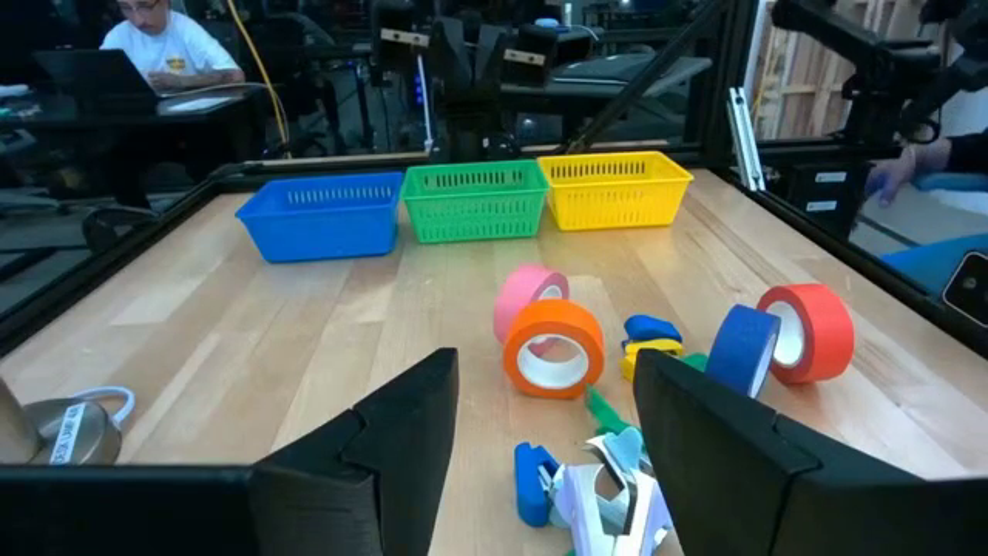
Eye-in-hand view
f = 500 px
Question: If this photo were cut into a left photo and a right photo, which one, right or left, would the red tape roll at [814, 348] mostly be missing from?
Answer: left

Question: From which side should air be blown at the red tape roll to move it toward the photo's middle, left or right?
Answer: right

